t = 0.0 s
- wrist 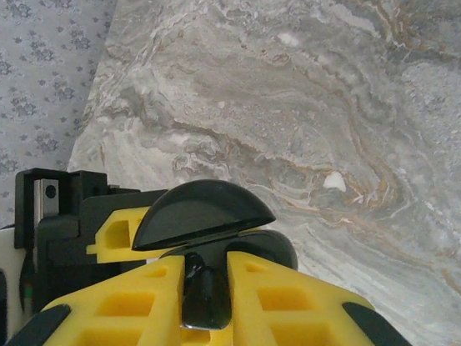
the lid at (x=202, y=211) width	1.7 cm
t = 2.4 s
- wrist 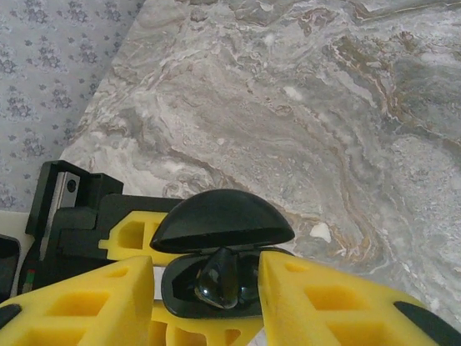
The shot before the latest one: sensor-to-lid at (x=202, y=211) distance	9.5 cm
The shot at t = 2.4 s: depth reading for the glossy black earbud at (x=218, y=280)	9.2 cm
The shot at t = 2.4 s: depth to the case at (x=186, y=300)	10.8 cm
